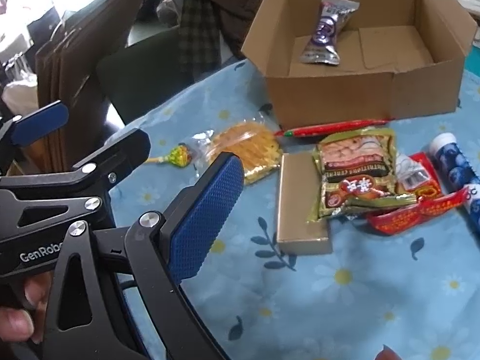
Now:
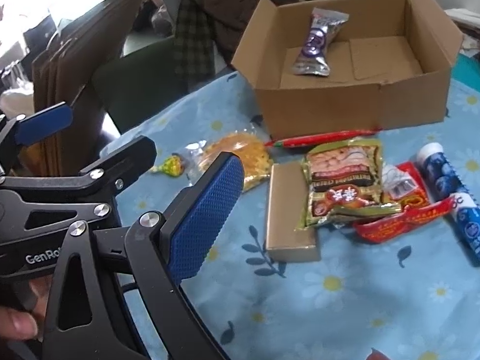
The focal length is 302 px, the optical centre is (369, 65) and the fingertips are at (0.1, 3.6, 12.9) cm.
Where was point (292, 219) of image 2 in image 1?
[303, 210]
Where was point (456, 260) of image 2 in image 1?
[469, 253]
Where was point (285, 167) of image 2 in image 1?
[295, 157]
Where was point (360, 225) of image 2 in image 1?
[374, 216]
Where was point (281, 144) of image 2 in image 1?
[291, 133]
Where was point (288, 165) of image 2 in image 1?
[299, 155]
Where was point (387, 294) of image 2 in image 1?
[398, 287]
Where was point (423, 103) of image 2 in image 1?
[435, 93]
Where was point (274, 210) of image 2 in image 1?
[285, 201]
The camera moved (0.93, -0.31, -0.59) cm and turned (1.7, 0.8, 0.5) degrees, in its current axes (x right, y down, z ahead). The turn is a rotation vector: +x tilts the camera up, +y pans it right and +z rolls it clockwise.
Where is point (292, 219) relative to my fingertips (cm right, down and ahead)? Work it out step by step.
Match in image 1: (303, 210)
Lens distortion: too large to triangulate
Estimated depth: about 24.0 cm
Right of the camera: about -6.9 cm
Down from the camera: about 13.9 cm
Offset = (right, down, depth) - fingertips = (-6.9, 13.9, 24.0) - (0.1, 3.6, 12.9) = (-7.0, 10.3, 11.1) cm
Between the fingers? no
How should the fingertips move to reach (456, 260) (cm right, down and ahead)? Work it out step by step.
Match in image 1: (469, 253)
Lens distortion: too large to triangulate
Estimated depth: about 23.0 cm
Right of the camera: about 8.2 cm
Down from the camera: about 18.2 cm
Offset = (right, down, depth) - fingertips = (8.2, 18.2, 23.0) - (0.1, 3.6, 12.9) = (8.1, 14.6, 10.1) cm
Between the fingers? no
